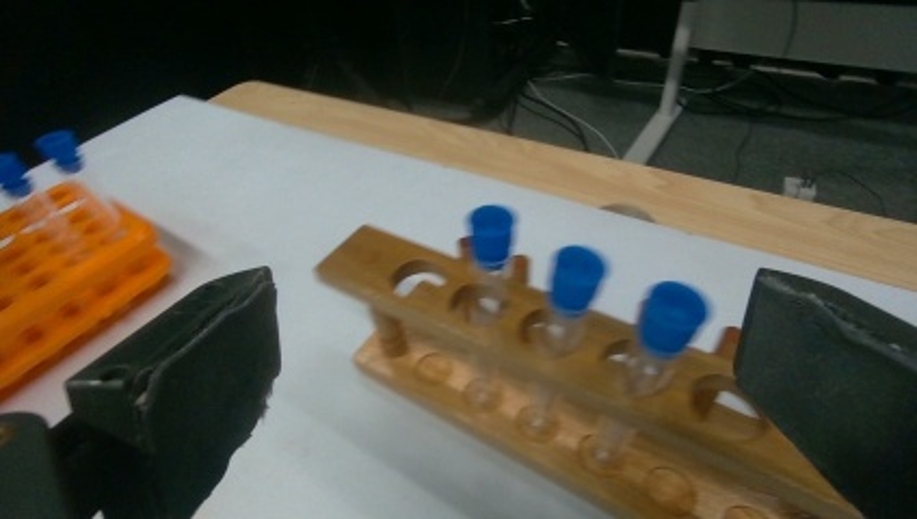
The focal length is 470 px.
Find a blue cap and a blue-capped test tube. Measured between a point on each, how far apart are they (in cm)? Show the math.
Blue cap: pixel (673, 316), depth ≈ 12.4 cm
Blue-capped test tube: pixel (492, 221), depth ≈ 15.8 cm
Offset across the image ≈ 5.3 cm
Depth offset = 15.8 - 12.4 = 3.4 cm
Straight-line distance = √(offset across the image² + depth offset²) = √(5.3² + 3.4²) = 6.3 cm
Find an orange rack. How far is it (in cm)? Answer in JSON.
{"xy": [65, 293], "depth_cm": 27.8}
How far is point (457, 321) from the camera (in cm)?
18.0
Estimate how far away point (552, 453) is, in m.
0.210
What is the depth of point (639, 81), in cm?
185.9
